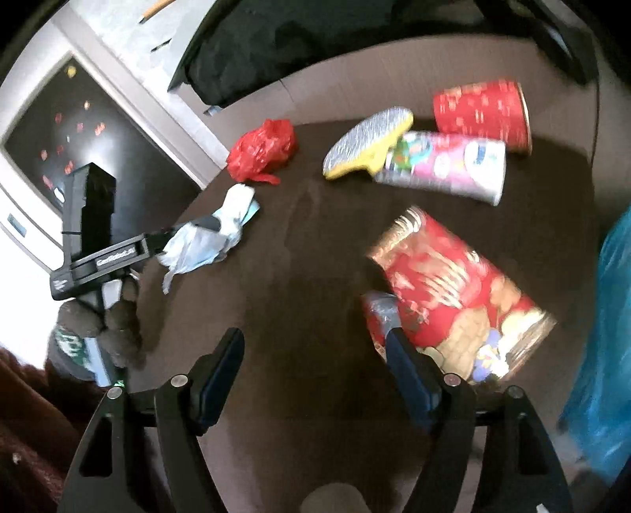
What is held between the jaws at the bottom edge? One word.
Nothing
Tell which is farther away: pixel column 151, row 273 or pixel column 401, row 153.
pixel column 151, row 273
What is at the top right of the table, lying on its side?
a paper cup
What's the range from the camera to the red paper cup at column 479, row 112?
roughly 127 mm
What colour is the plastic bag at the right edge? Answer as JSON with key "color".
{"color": "blue"}
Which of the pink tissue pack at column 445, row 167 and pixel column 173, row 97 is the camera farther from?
pixel column 173, row 97
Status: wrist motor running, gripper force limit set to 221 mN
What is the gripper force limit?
221 mN
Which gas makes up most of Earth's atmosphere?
nitrogen
